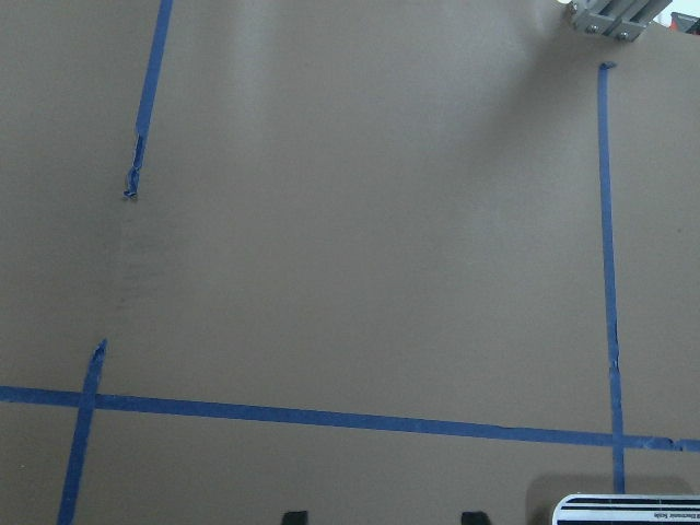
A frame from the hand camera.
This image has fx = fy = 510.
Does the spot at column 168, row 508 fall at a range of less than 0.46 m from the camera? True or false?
true
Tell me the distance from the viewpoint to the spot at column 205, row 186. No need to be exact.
Judging by eye, the spot at column 205, row 186 is 0.40 m from the camera.
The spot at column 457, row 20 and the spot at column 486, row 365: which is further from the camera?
Looking at the spot at column 457, row 20 and the spot at column 486, row 365, the one further back is the spot at column 457, row 20.
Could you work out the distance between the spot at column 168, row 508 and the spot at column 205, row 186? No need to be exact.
The spot at column 168, row 508 and the spot at column 205, row 186 sit about 0.23 m from each other.
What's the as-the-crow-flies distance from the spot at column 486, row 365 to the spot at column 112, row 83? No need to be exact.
The straight-line distance between the spot at column 486, row 365 and the spot at column 112, row 83 is 0.37 m.
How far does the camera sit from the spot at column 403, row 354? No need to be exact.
The depth of the spot at column 403, row 354 is 0.39 m.
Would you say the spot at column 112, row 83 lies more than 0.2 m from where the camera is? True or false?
true
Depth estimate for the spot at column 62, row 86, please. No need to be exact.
Looking through the camera, the spot at column 62, row 86 is about 0.39 m away.
